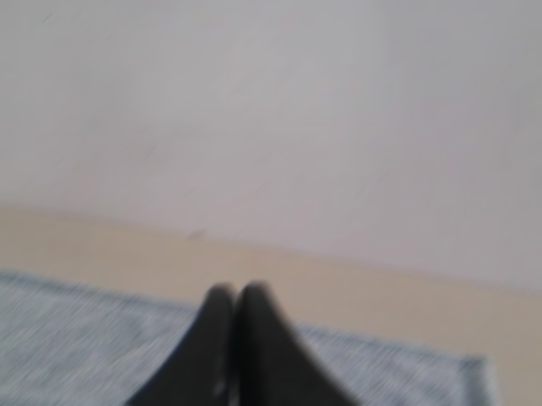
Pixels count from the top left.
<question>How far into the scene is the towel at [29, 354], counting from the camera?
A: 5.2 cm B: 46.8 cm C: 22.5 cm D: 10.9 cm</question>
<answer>B</answer>
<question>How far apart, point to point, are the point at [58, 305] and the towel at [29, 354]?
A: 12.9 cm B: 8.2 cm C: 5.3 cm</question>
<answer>B</answer>
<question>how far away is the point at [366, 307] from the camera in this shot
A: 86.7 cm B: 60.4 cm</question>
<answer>B</answer>
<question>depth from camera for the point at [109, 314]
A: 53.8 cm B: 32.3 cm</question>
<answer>A</answer>
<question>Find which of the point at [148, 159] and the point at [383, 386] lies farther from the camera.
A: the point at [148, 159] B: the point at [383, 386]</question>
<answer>A</answer>
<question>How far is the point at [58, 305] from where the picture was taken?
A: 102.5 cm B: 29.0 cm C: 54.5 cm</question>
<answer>C</answer>
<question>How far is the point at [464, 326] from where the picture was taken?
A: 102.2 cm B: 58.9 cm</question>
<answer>B</answer>
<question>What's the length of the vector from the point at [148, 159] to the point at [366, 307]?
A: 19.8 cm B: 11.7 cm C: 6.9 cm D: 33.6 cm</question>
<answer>D</answer>
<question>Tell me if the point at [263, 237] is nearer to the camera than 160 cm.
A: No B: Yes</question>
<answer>B</answer>
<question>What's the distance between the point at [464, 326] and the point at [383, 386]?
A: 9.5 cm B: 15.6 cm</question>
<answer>B</answer>
